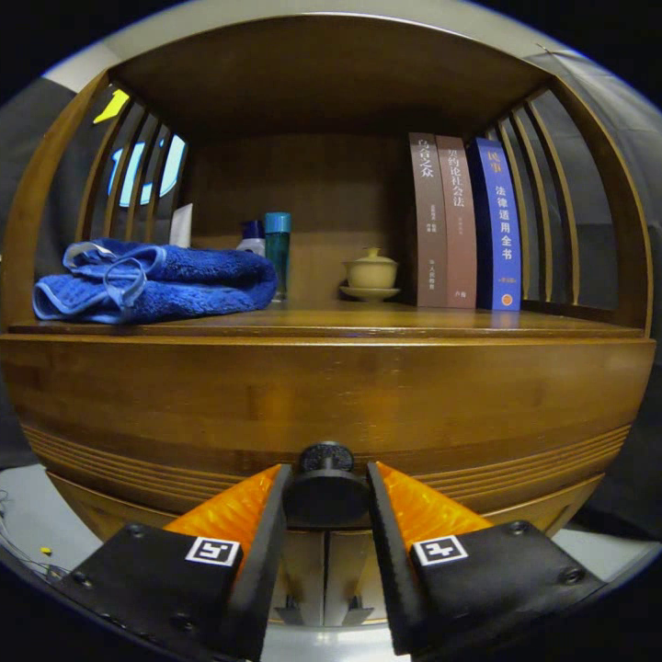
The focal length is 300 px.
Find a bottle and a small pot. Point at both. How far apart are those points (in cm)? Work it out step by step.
Bottle: at (277, 219), depth ≈ 36.9 cm
Small pot: at (371, 272), depth ≈ 38.3 cm
Gap in the image plane ≈ 15.2 cm
Depth gap = 38.3 − 36.9 = 1.4 cm
Straight-line distance = √(gap in the image plane² + depth gap²) = √(15.2² + 1.4²) = 15.3 cm
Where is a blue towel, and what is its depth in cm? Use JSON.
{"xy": [134, 283], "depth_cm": 12.9}
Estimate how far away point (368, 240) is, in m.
0.46
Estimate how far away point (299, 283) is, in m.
0.47
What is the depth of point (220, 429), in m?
0.14
